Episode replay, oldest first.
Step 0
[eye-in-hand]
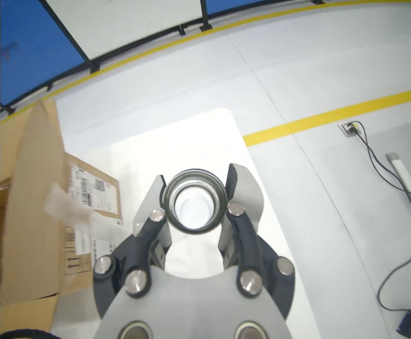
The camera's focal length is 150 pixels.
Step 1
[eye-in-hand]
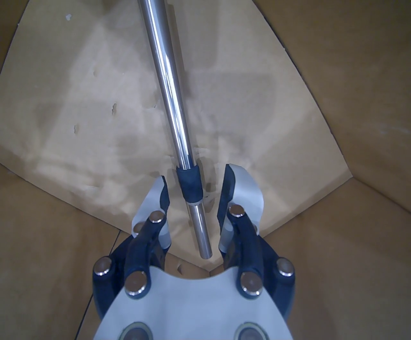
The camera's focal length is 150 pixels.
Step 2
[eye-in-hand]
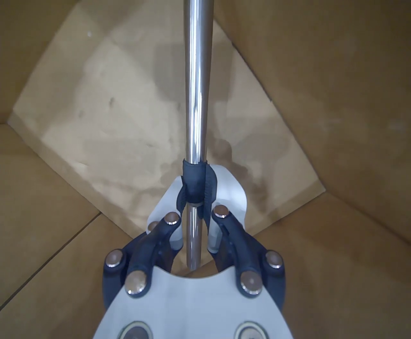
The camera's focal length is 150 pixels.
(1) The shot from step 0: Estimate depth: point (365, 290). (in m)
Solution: 0.667 m
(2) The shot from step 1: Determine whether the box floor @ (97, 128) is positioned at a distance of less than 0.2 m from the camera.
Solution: Yes
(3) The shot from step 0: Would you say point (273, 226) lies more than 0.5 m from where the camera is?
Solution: No
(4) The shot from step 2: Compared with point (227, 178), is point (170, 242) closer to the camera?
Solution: Yes
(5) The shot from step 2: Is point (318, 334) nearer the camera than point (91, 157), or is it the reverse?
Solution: Point (318, 334)
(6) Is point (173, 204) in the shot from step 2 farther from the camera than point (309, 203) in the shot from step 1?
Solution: No
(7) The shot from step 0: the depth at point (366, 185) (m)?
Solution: 0.863 m
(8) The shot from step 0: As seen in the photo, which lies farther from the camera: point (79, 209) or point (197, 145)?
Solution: Point (197, 145)
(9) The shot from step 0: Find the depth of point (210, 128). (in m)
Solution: 0.429 m
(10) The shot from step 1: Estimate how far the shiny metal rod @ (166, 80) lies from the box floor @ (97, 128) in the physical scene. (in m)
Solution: 0.069 m
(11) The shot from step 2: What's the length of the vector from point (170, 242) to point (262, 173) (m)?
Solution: 0.118 m
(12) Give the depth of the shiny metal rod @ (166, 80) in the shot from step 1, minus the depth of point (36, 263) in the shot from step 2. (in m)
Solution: -0.020 m
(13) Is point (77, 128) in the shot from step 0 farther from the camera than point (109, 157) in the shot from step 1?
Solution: Yes
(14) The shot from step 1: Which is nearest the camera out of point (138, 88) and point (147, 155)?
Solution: Point (138, 88)
